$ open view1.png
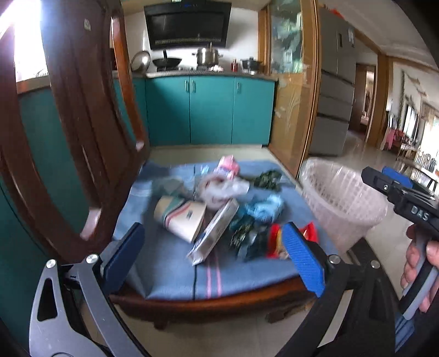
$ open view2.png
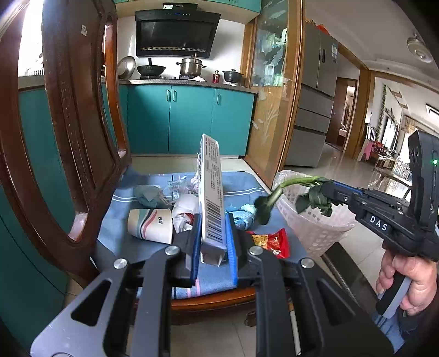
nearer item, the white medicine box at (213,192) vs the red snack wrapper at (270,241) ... white medicine box
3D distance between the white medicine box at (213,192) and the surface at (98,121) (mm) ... 304
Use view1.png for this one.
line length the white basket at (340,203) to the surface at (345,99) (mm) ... 1705
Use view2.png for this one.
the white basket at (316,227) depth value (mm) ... 311
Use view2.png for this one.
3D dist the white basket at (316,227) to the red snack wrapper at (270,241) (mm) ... 124
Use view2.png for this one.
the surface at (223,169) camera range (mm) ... 1644
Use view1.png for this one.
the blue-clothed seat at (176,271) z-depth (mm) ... 229
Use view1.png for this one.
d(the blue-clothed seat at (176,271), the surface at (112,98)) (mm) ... 342
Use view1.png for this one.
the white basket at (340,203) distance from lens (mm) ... 458
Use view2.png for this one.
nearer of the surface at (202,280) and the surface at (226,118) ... surface at (202,280)
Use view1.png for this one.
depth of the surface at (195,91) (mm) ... 1416
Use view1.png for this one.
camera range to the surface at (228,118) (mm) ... 1588
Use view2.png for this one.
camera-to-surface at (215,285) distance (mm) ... 223
